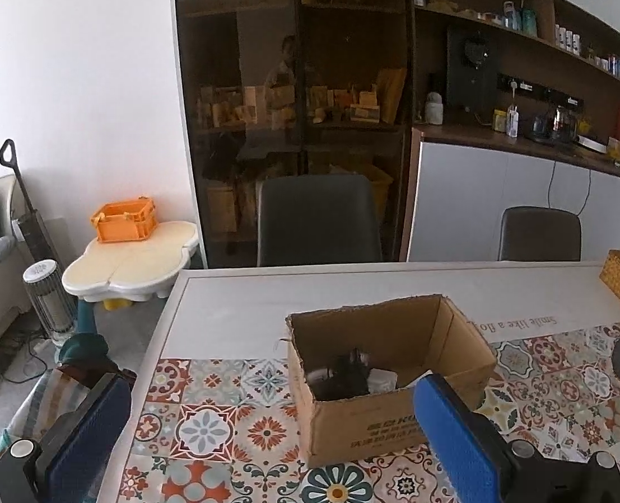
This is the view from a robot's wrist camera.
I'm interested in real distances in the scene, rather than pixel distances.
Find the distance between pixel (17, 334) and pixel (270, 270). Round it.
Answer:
I get 1.8 metres.
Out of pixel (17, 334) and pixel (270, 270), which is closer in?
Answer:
pixel (270, 270)
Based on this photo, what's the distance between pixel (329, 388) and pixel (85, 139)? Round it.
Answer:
Roughly 1.7 metres in a straight line.
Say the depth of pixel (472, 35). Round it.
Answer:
Close to 1.2 metres.
